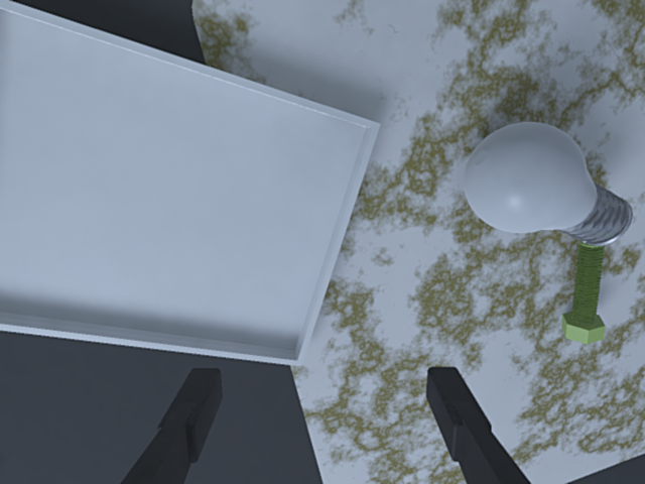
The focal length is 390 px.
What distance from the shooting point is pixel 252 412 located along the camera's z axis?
210 mm

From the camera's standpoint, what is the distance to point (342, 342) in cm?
20.7

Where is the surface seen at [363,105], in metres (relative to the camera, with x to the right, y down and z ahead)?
(0.018, -0.059, 0.168)

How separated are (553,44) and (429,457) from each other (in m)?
0.243

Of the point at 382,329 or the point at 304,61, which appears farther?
the point at 382,329

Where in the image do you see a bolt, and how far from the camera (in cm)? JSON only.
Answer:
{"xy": [586, 297], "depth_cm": 21.7}

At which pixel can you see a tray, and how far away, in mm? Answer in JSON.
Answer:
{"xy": [164, 196], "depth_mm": 160}

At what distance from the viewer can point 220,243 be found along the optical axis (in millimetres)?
172

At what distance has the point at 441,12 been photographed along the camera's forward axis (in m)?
0.163

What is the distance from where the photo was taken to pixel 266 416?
0.213 metres

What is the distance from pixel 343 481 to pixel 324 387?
0.075m

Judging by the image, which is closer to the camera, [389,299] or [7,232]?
[7,232]

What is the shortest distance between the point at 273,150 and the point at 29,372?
149mm

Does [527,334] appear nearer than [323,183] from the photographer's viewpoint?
No

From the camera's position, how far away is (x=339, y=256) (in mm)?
190

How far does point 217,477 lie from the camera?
0.722 ft

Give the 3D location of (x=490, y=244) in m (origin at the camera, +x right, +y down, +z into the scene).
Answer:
(0.089, 0.001, 0.207)

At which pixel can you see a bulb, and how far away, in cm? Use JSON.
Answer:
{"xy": [541, 186], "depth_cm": 14.8}

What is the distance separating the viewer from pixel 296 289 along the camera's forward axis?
0.616 ft

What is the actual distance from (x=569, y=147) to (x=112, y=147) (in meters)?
0.175
